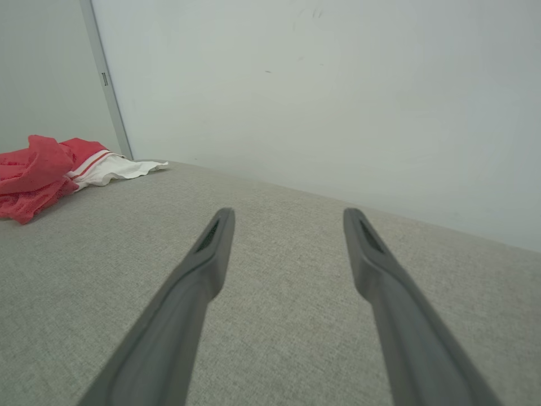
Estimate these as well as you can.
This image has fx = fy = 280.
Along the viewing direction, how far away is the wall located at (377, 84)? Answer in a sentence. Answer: From the lens, the wall located at (377, 84) is about 43.8 cm away.
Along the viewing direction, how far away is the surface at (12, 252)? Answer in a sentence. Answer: From the lens, the surface at (12, 252) is about 29.6 cm away.
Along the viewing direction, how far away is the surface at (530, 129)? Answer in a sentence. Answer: From the lens, the surface at (530, 129) is about 34.4 cm away.
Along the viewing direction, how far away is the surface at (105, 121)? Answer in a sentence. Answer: From the lens, the surface at (105, 121) is about 90.0 cm away.
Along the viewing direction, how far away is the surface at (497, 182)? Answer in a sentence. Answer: From the lens, the surface at (497, 182) is about 39.1 cm away.
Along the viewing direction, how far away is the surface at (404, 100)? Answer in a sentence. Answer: From the lens, the surface at (404, 100) is about 42.4 cm away.
